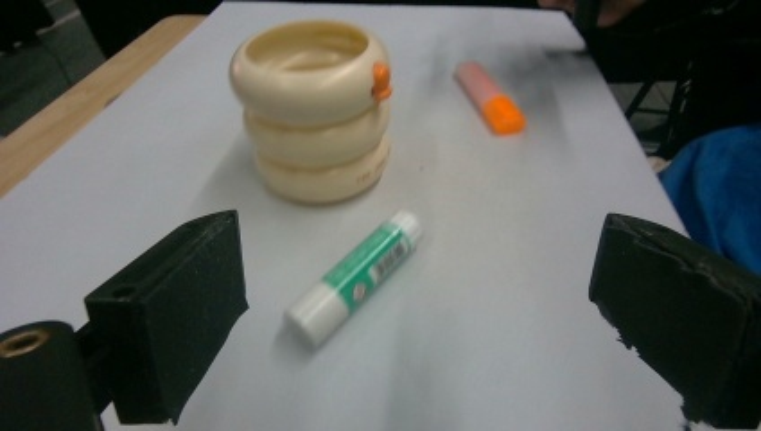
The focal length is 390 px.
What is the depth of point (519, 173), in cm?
30.9
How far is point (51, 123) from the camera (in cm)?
40.3
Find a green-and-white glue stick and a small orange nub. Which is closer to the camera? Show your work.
Green-and-white glue stick: at (329, 302), depth ≈ 20.5 cm
Small orange nub: at (381, 70), depth ≈ 23.4 cm
Comparison: 20.5 < 23.4
Closer: green-and-white glue stick
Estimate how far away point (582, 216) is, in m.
0.276
